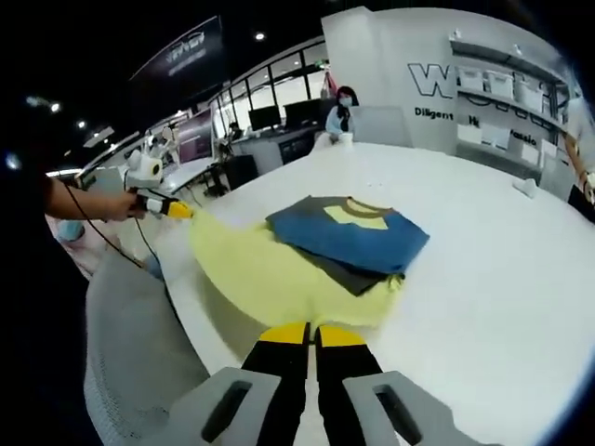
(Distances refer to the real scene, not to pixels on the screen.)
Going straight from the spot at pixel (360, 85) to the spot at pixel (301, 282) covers 2.724 meters.
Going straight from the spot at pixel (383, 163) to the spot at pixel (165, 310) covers 0.858 meters.
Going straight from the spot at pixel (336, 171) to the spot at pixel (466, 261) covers 0.553 meters.
